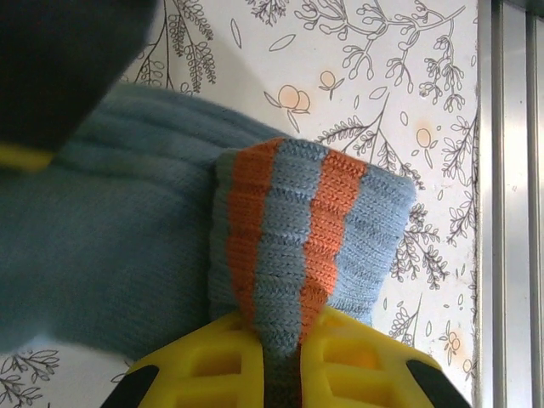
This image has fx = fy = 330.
Input: Say how much deeper the spot at pixel <285, 99> sits than the spot at pixel <26, 301>. In metres, please. A rough figure will do. Reply in plain English.
Output: The spot at pixel <285, 99> sits deeper in the scene than the spot at pixel <26, 301>, by 0.05 m.
